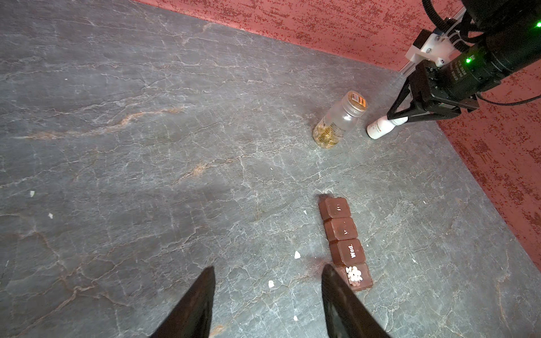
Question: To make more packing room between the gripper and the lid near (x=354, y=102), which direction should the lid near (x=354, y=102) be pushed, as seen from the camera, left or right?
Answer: right

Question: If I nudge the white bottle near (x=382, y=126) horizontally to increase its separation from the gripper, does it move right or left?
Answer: right

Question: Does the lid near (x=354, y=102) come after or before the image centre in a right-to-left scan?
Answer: before

